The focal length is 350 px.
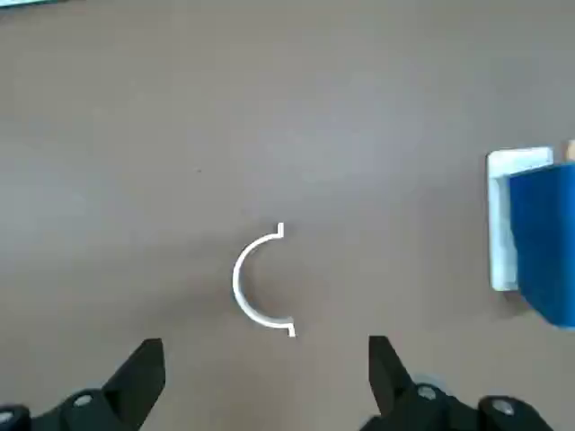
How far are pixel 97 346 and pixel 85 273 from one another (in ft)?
0.410

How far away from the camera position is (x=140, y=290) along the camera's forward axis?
1.896 ft

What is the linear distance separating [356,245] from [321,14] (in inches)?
14.63

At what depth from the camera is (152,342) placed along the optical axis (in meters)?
0.135

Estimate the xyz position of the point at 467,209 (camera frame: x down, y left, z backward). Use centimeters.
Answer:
(-1.2, -28.6, -55.4)

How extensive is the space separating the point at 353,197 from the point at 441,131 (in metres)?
0.173

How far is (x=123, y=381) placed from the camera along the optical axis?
109 millimetres

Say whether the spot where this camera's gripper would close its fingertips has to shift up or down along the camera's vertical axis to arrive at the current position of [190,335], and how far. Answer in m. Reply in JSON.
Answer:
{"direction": "down", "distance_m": 0.143}

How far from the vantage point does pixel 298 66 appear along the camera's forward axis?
1.799ft

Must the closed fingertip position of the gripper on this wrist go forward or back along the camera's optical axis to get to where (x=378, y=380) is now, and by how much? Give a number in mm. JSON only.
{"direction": "back", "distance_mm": 35}

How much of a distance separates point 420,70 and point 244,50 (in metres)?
0.280

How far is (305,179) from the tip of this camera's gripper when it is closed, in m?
0.419

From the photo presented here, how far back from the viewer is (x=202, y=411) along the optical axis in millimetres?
588

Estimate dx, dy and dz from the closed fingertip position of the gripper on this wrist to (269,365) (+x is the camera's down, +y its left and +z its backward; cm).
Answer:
(19.5, 2.3, -42.5)

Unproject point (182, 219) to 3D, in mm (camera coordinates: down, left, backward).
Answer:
(4, 173, -569)

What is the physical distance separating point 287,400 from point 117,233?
39.9cm

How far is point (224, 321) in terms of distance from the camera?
0.578 m

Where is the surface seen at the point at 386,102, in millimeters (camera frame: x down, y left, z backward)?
(-180, -154, -546)

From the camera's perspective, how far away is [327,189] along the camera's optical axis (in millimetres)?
557

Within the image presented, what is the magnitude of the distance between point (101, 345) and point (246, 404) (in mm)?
264

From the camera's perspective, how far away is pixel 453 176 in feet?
1.807

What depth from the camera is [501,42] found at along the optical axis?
0.543 meters
